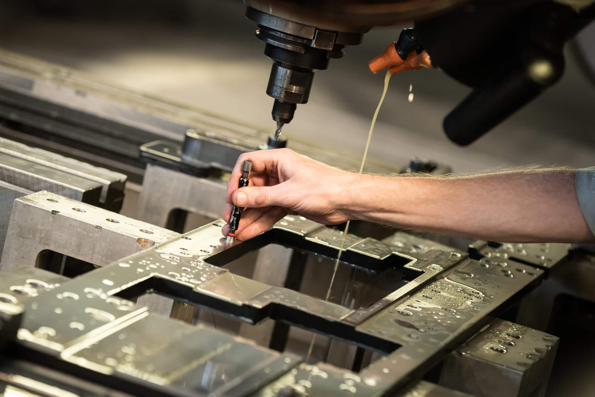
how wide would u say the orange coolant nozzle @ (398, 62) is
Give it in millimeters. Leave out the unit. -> 39
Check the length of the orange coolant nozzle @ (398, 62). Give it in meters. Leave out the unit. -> 0.085
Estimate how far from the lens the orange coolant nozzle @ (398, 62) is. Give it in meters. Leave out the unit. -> 1.437
